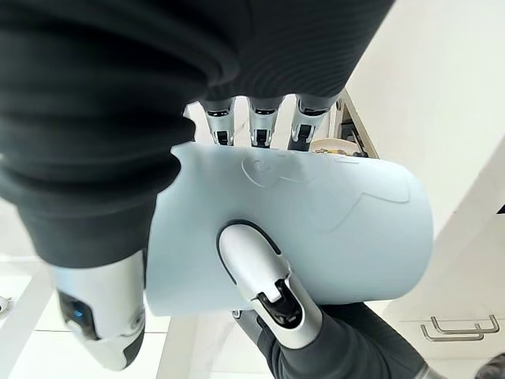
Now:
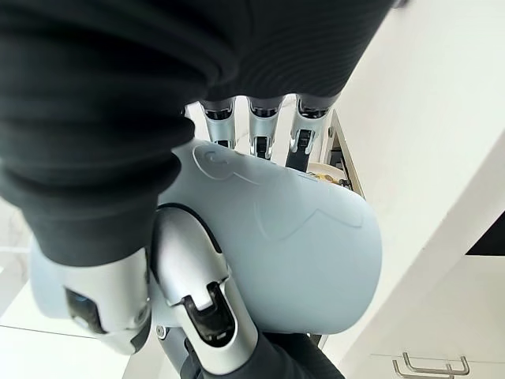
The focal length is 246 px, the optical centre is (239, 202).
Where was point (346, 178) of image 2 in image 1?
[359, 150]
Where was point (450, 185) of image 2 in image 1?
[482, 145]
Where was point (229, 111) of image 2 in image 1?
on the gripper
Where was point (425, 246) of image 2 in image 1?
[456, 210]
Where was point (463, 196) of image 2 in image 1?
[495, 155]
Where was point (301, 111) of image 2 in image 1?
on the gripper
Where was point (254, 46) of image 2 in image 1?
on the gripper
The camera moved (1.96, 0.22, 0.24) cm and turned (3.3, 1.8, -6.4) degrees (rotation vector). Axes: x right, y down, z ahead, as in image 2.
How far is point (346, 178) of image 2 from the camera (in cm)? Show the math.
Match in image 1: (359, 150)
Lens distortion: small
Corrected for the turn = (359, 150) rotated by (-3.3, -1.8, 6.4) degrees = (353, 178)
Shift in x = 353 − 346 = 7 px, too small to triangulate
Depth by eye ≈ 55.1 cm
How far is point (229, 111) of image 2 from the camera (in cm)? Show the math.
Match in image 1: it moves with the camera, so can't triangulate
Depth by eye ≈ 14.3 cm
